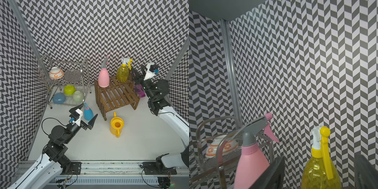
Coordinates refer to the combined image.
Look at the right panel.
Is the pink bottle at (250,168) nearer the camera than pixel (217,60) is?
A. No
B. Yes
B
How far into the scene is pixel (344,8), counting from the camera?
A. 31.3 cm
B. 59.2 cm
A
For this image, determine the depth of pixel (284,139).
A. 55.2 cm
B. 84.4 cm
A
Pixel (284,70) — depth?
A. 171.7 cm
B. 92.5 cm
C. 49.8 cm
C
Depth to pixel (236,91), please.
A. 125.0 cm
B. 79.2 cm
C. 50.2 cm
B
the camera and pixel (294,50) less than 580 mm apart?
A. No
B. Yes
B
